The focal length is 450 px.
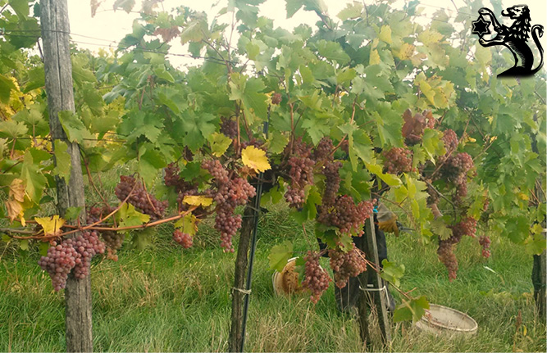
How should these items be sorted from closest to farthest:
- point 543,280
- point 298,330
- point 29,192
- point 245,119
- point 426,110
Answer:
1. point 29,192
2. point 245,119
3. point 426,110
4. point 298,330
5. point 543,280

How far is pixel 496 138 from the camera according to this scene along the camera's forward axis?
3.25 metres

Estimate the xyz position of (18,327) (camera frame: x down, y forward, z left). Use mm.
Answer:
(1107, 3293, 1872)

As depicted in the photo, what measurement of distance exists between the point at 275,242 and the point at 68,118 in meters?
4.04

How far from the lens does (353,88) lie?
207cm

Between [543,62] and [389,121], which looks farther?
[543,62]

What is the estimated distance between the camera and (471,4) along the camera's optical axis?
321 cm

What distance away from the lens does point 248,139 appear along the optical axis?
6.84 ft

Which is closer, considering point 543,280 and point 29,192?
point 29,192

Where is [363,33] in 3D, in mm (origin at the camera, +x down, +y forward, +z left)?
(-816, 2553, -513)

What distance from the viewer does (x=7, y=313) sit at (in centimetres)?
338

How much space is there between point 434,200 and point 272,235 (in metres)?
2.95

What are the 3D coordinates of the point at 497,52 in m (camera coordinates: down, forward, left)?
(-0.94, 3.42, -1.71)

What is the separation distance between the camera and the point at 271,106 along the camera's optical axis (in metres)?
2.36

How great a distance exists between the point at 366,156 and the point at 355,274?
714mm

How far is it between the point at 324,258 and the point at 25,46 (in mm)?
3671

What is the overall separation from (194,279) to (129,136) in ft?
8.42

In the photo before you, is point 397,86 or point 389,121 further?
point 397,86

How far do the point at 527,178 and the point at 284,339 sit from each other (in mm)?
2102

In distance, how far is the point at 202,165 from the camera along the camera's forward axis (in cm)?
183

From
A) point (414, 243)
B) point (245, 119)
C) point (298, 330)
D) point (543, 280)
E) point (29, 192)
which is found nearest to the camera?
point (29, 192)

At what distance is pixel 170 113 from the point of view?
1934 mm

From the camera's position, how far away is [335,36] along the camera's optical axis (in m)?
2.54
